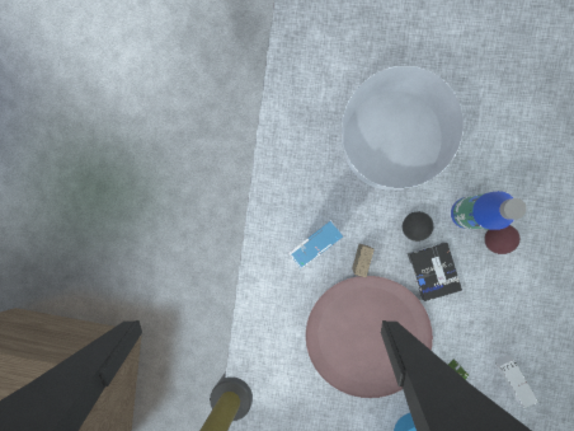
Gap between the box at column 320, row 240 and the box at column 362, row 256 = 2 inches
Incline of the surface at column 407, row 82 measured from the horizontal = 85°
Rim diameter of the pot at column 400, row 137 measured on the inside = 8 inches
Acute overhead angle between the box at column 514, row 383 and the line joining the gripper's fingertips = 59°
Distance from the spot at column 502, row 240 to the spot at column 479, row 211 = 4 inches
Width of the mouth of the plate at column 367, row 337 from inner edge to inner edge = 10 inches
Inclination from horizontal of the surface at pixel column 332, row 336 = 0°
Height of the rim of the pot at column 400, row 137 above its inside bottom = 3 inches
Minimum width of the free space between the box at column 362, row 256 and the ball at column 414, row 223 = 3 inches
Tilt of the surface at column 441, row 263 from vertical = 90°
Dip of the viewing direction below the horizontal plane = 82°
